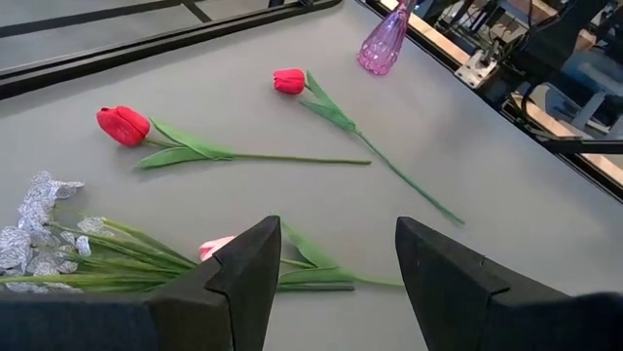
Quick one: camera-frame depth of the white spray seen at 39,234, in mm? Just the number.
263

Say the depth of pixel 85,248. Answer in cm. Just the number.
24.5

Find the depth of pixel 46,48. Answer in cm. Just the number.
149.9

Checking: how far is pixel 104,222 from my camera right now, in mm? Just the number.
273

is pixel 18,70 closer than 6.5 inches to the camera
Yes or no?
No.

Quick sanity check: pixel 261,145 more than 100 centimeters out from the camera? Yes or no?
No.

